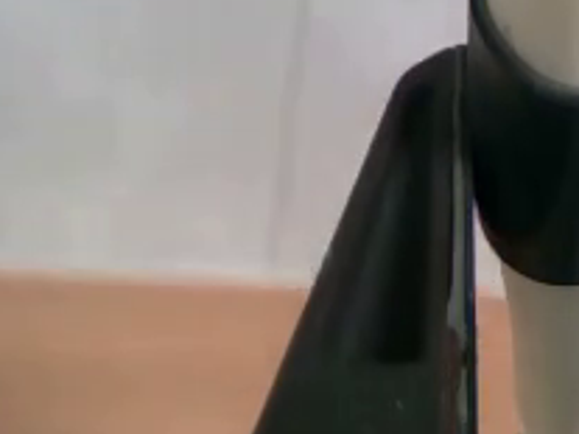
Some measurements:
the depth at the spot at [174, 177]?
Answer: 79.4 cm
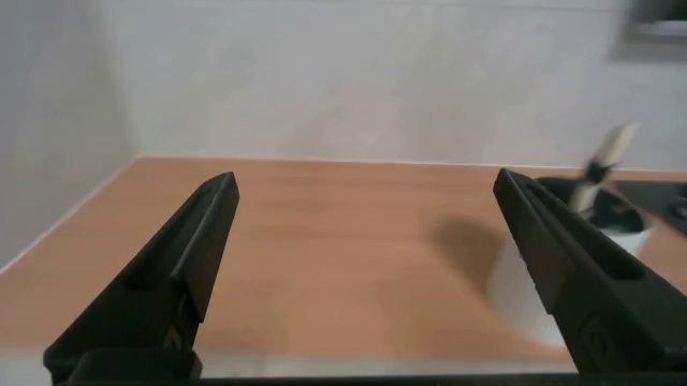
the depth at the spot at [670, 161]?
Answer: 104.1 cm
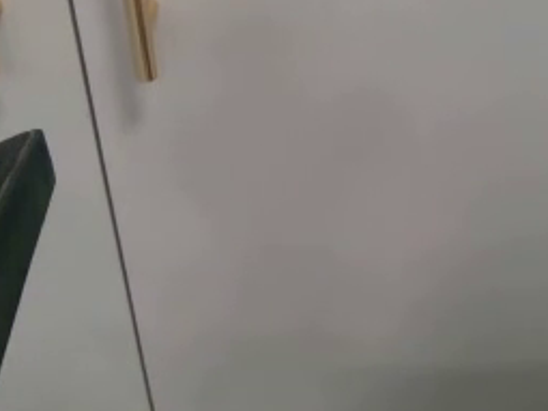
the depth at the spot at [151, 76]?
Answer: 35.1 cm
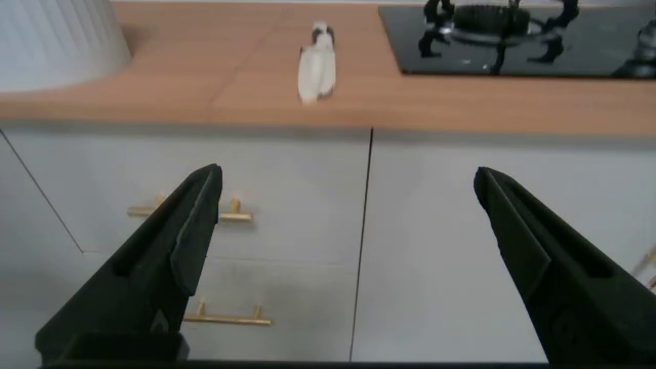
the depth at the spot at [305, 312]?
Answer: 58.1 cm
